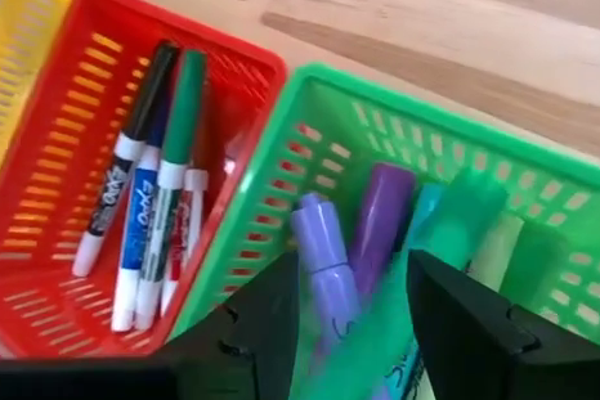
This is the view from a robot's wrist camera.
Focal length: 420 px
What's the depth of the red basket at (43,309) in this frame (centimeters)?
19.3 centimeters.
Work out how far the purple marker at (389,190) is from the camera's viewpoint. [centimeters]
14.7 centimeters.
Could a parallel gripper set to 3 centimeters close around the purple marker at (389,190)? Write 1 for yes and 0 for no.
1
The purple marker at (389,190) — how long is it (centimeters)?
4.5 centimeters.
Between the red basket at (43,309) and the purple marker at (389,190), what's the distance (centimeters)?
17.0 centimeters.
